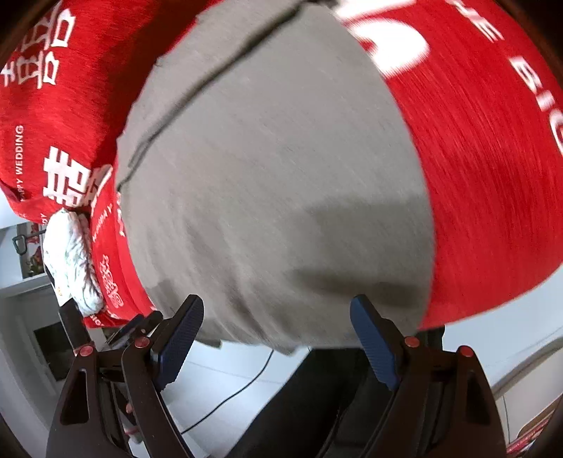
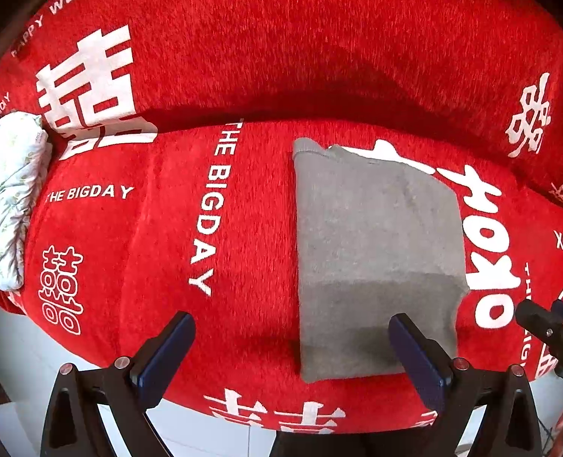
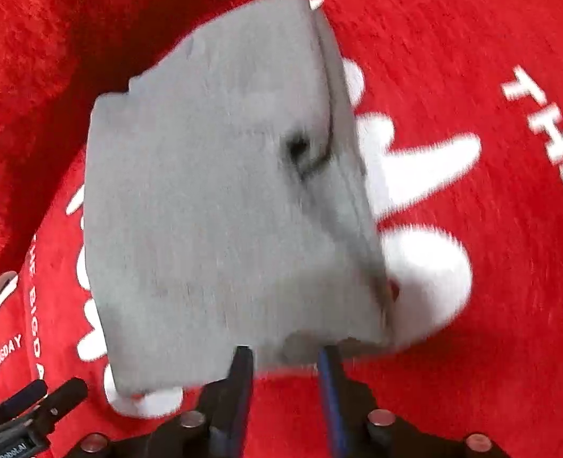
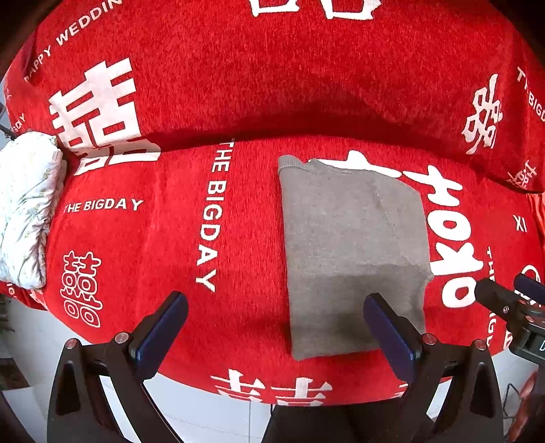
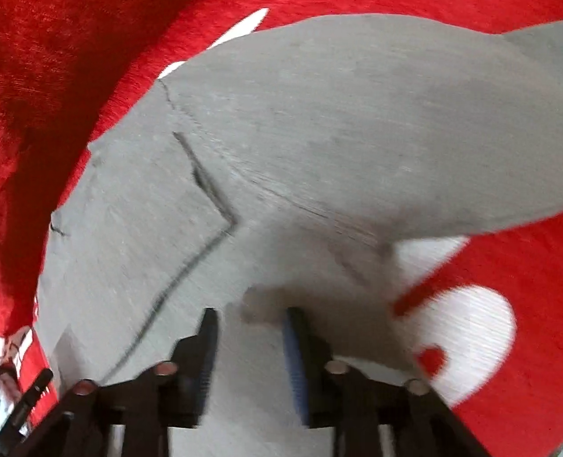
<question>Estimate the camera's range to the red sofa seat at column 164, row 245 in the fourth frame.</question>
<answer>It's about 34.4 centimeters away.</answer>
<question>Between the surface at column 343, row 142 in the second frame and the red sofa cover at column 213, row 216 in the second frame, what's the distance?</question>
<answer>Looks like 23.2 centimeters.</answer>
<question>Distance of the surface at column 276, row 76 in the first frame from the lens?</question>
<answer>The depth is 12.7 centimeters.</answer>
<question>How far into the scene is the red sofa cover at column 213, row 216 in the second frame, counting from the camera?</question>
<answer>Somewhere near 31.4 centimeters.</answer>
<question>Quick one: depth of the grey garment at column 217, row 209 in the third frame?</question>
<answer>About 18.3 centimeters.</answer>
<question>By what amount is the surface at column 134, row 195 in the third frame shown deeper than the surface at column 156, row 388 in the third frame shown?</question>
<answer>I'd say 3.4 centimeters.</answer>
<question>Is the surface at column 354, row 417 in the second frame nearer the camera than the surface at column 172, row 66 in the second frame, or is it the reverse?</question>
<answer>That would be the surface at column 354, row 417 in the second frame.</answer>
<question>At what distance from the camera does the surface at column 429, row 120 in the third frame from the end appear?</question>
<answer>About 17.4 centimeters.</answer>
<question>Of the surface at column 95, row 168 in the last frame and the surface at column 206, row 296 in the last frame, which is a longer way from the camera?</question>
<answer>the surface at column 95, row 168 in the last frame</answer>
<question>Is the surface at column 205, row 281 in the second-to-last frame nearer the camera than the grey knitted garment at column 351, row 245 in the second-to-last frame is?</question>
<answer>No.</answer>
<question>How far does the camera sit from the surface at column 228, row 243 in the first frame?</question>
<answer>Approximately 17.6 centimeters.</answer>
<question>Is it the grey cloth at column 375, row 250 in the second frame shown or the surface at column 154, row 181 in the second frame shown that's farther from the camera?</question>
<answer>The surface at column 154, row 181 in the second frame shown, it's more distant.</answer>
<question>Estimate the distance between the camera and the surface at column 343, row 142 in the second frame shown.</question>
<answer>Depth: 35.3 centimeters.</answer>
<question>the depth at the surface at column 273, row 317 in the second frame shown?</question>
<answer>Close to 26.5 centimeters.</answer>
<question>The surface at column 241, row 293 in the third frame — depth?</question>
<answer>Depth: 16.7 centimeters.</answer>
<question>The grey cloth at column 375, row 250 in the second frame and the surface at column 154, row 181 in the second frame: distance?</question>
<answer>About 36.4 centimeters.</answer>
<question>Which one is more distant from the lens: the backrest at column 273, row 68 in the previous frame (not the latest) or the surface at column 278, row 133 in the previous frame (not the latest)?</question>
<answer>The farther one is the surface at column 278, row 133 in the previous frame (not the latest).</answer>
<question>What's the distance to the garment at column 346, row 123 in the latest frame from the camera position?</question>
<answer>I'd say 14.4 centimeters.</answer>
